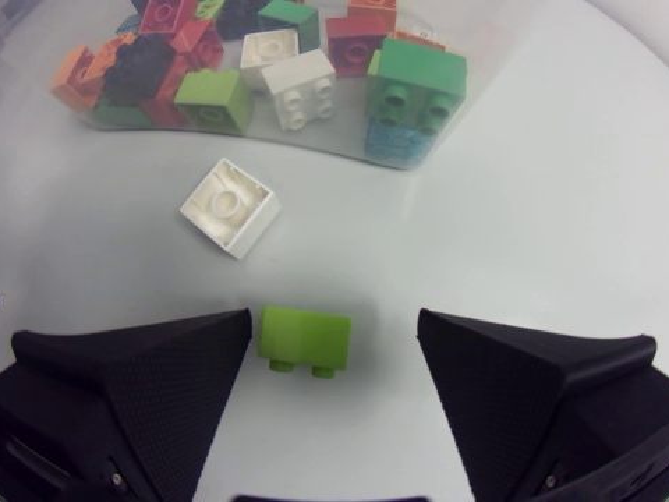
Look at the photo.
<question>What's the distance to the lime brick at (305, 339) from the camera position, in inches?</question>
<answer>Approximately 4.1 in.</answer>
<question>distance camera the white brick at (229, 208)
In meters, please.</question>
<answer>Approximately 0.131 m.</answer>
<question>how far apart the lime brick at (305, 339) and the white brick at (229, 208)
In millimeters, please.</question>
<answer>Approximately 65 mm.</answer>
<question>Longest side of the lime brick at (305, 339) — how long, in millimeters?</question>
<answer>Approximately 31 mm.</answer>
